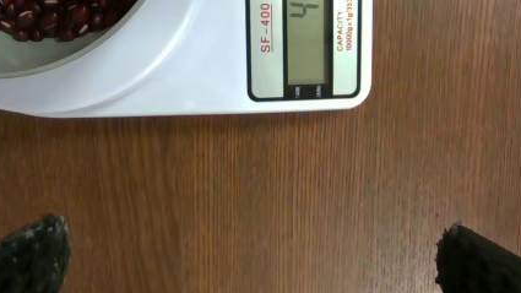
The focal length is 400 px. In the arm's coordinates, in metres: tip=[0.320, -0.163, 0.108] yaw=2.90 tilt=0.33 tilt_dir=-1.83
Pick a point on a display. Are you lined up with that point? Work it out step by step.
Display: at (307, 61)
Spot straight below the gripper: (257, 140)
Offset right in the picture ≈ 0.023 m
Offset up in the picture ≈ 0.043 m
Picture right, in the arm's axes = (cos(yaw), sin(yaw)) = (cos(2.90), sin(2.90)) = (-0.971, 0.239)
Picture up, in the arm's axes = (-sin(yaw), cos(yaw)) = (-0.239, -0.971)
Move = offset right × picture right + offset up × picture up = 0.023 × (-0.971, 0.239) + 0.043 × (-0.239, -0.971) = (-0.033, -0.036) m
Target = tip + move = (0.320, -0.163) + (-0.033, -0.036) = (0.287, -0.199) m
Length of the move = √((-0.033)² + (-0.036)²) = 0.049 m
Lined up (within 0.02 m)? 0.049 ≥ 0.02, so no
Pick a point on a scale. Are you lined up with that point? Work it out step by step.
Scale: at (242, 41)
Spot straight below the gripper: (257, 140)
Offset right in the picture ≈ -0.008 m
Offset up in the picture ≈ 0.052 m
Picture right, in the arm's axes = (cos(yaw), sin(yaw)) = (cos(2.90), sin(2.90)) = (-0.971, 0.239)
Picture up, in the arm's axes = (-sin(yaw), cos(yaw)) = (-0.239, -0.971)
Move = offset right × picture right + offset up × picture up = -0.008 × (-0.971, 0.239) + 0.052 × (-0.239, -0.971) = (-0.005, -0.052) m
Target = tip + move = (0.320, -0.163) + (-0.005, -0.052) = (0.315, -0.215) m
Length of the move = √((-0.005)² + (-0.052)²) = 0.052 m
Lined up (within 0.02 m)? 0.052 ≥ 0.02, so no
